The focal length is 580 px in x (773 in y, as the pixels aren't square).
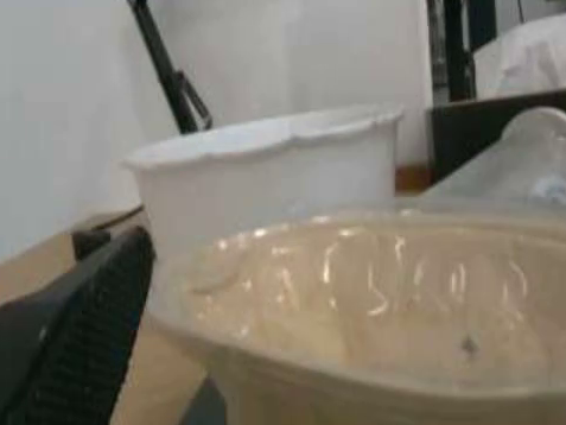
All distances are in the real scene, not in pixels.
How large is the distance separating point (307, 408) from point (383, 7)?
584 millimetres

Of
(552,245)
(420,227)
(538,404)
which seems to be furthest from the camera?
(420,227)

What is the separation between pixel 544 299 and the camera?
0.704 ft

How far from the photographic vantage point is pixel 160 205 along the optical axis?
41.0cm

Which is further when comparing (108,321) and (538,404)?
(538,404)

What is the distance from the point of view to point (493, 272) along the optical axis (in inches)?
9.41

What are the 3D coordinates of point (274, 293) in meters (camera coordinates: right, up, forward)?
(-0.003, -0.029, 0.275)

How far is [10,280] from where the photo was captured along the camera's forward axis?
0.61 meters

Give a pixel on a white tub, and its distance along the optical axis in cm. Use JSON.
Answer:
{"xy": [267, 173], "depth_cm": 37.1}

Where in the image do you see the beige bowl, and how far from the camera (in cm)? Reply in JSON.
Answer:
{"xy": [411, 406], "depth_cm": 13.6}

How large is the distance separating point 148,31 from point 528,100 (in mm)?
441

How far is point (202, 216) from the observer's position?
39.0cm

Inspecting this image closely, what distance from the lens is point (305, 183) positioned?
377 millimetres

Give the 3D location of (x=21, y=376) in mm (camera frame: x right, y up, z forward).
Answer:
(-34, -16, 81)

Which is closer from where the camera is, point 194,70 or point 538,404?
point 538,404

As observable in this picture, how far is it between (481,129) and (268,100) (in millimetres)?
289

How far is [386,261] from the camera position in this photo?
27.2cm

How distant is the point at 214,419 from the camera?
0.29 m

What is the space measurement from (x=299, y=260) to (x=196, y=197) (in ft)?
0.40
